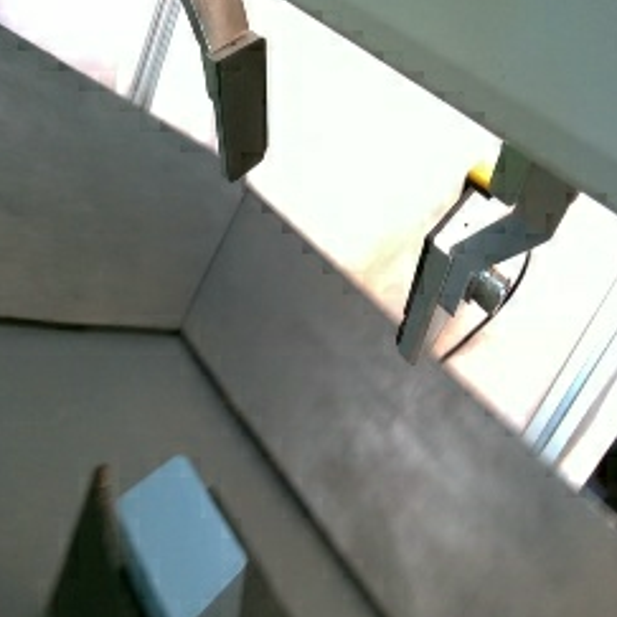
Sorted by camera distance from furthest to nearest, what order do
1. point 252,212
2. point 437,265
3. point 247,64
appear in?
point 252,212 > point 247,64 > point 437,265

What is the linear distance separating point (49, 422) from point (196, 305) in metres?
0.236

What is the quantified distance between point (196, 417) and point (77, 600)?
21.1cm

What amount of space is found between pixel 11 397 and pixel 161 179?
26.8cm

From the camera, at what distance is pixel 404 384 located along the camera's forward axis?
1.471 ft

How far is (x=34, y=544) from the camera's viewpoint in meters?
0.226

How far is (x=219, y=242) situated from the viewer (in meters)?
0.566

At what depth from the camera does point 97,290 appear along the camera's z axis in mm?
406

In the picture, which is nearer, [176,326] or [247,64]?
[247,64]

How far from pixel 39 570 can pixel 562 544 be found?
41.6 centimetres

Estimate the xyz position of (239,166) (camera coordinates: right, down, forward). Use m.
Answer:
(-0.026, -0.041, 0.152)

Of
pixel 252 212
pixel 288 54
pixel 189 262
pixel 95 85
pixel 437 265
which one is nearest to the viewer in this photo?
pixel 437 265

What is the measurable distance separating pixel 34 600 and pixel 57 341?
202 millimetres

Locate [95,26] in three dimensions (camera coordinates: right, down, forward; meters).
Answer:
(-0.467, -0.464, 0.854)

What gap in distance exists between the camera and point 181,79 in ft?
2.829

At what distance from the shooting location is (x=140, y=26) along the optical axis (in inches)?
35.12

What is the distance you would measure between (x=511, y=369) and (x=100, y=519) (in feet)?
1.596

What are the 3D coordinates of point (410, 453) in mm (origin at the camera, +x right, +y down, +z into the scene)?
(104, 111, 409)

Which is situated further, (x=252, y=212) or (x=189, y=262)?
(x=252, y=212)

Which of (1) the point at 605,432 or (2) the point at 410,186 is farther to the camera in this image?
(2) the point at 410,186

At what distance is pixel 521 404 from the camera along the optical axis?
0.504 metres

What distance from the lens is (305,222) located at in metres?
0.676

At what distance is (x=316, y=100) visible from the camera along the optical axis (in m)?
0.688
